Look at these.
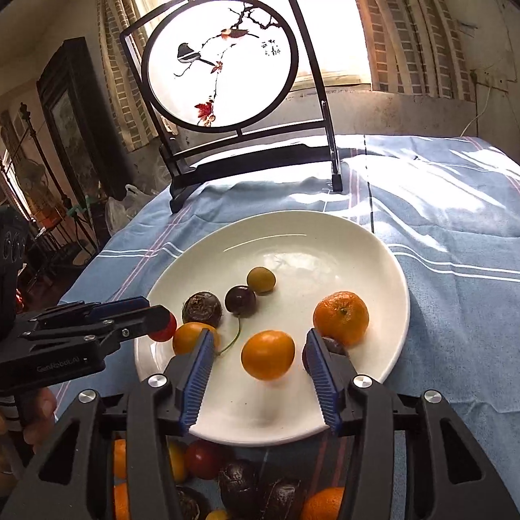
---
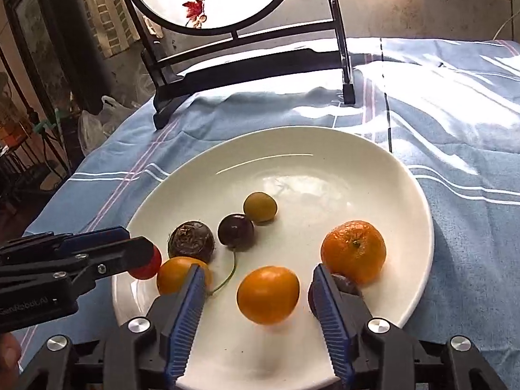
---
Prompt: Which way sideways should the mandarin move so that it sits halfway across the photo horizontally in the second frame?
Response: left

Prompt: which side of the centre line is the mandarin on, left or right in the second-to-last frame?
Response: right

